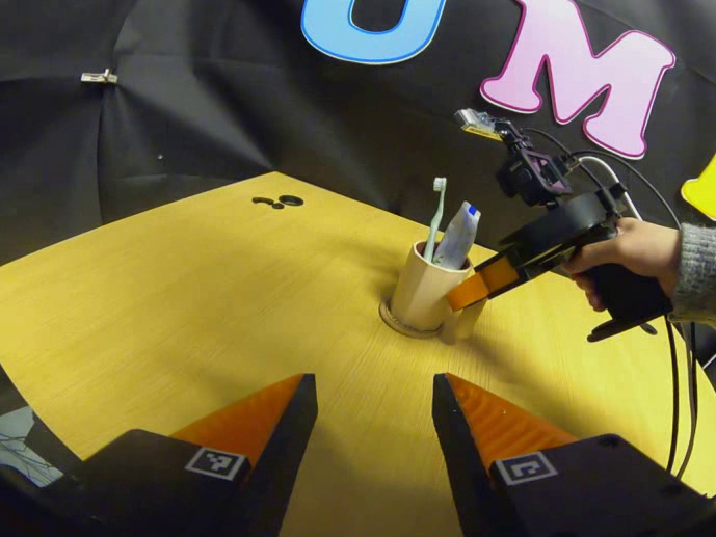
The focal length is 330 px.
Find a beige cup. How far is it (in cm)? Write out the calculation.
Location: (417, 309)
Endpoints: (399, 277), (446, 302)
Span in pixels = sqrt((446 - 399)**2 + (302 - 277)**2) = 53 px
True span ~ 6.5 cm
Distance from the camera = focal length * true span / span in pixels = 330 * 6.5 / 53 = 40.5 cm
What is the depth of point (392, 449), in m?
0.231
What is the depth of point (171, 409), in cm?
19.7
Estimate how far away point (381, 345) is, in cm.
36.5
